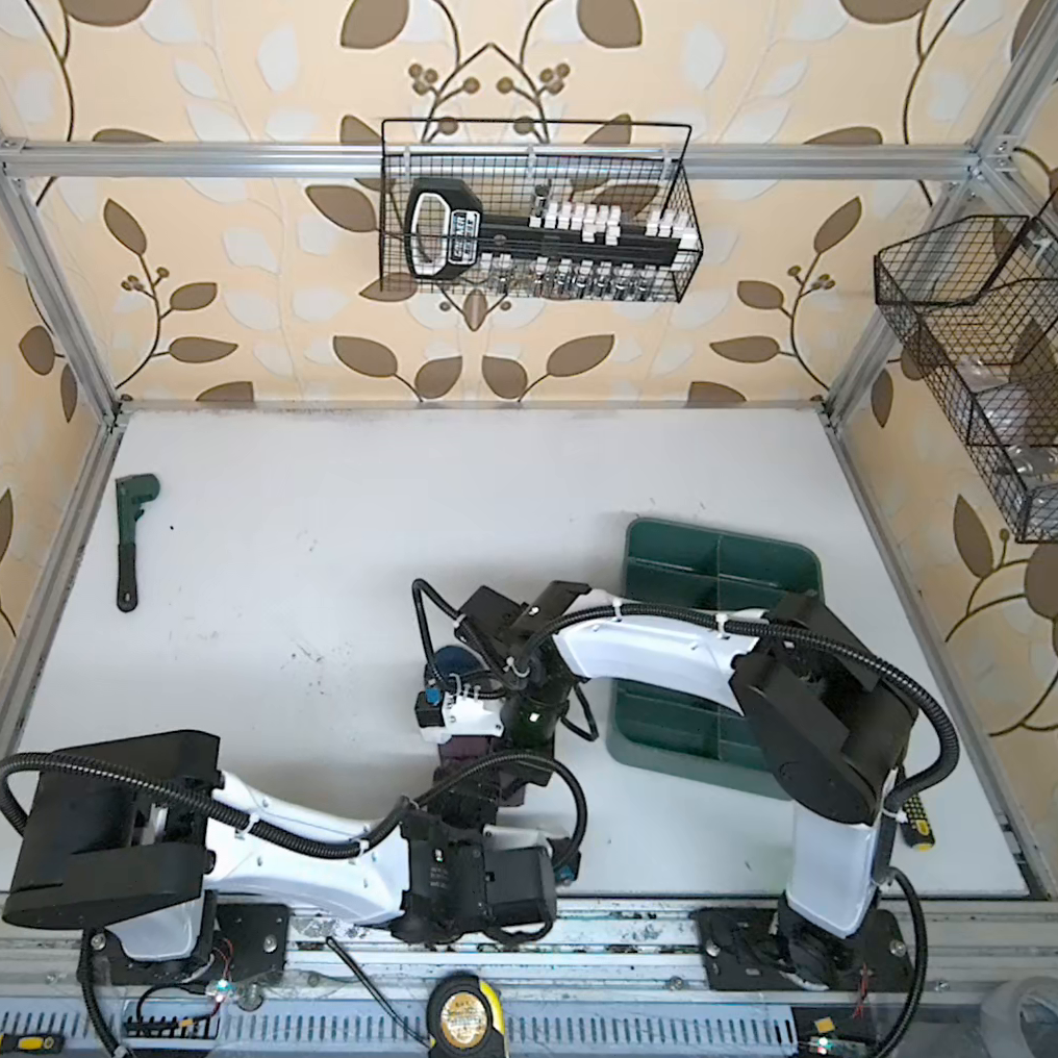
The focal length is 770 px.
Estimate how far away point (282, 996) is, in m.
0.727
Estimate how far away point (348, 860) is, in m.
0.513
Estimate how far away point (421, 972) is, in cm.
74.0
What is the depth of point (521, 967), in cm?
74.3
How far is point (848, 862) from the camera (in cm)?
56.3
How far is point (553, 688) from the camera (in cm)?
67.4
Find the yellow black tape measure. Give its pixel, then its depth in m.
(465, 1016), 0.687 m
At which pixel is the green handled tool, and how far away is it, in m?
(126, 544), 1.053 m
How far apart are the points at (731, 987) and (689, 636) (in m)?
0.412
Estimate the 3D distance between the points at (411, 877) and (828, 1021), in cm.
47.9
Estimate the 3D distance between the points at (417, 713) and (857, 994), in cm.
48.8
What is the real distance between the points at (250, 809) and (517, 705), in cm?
35.6
